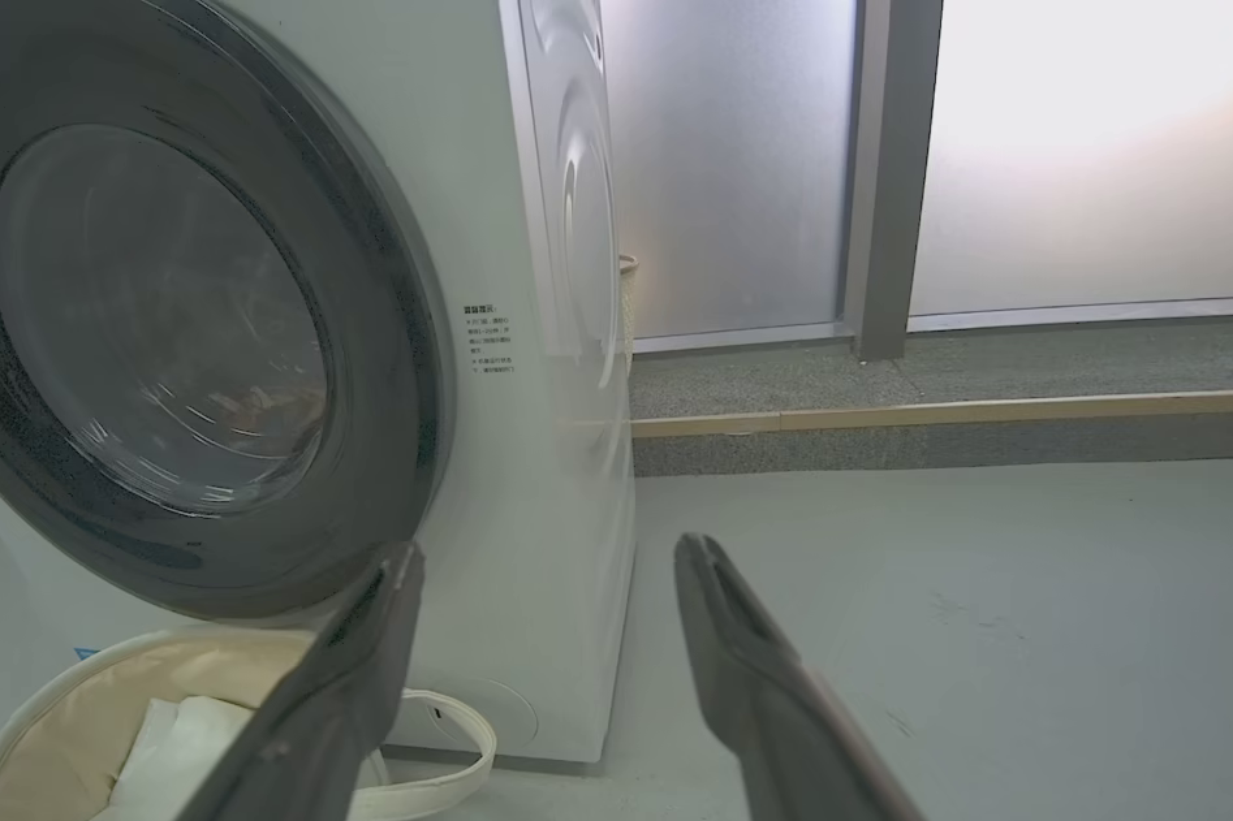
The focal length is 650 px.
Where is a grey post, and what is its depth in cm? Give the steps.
Location: (879, 258)
Opposite edges: (850, 176), (923, 181)
Size in the image = sqrt((923 - 850)^2 + (181 - 176)^2) = 73 px
Physical size ≈ 12.3 cm
Distance from the camera = focal length * physical size / size in the image = 650 * 12.3 / 73 = 109.5 cm
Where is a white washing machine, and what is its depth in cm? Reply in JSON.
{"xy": [138, 353], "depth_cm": 59.1}
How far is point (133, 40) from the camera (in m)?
0.365
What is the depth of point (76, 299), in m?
0.557
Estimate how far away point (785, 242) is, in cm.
127.9
